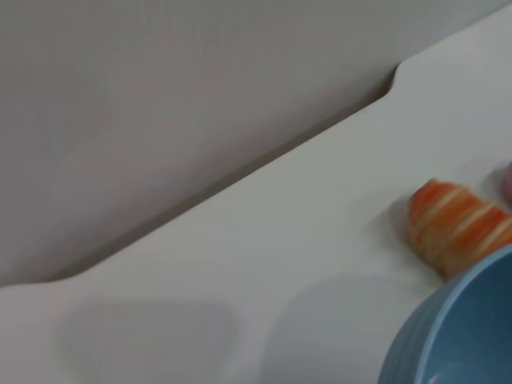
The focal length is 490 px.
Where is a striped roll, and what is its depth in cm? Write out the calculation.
Pixel: (460, 226)
Opposite edges: (433, 267), (475, 195)
Size in pixels = sqrt((475 - 433)^2 + (267 - 195)^2) = 83 px
True size ≈ 5.6 cm
Depth = focal length * true size / size in pixels = 490 * 5.6 / 83 = 33.1 cm
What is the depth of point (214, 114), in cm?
33.5
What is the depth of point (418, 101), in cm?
43.7
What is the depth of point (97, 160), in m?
0.292
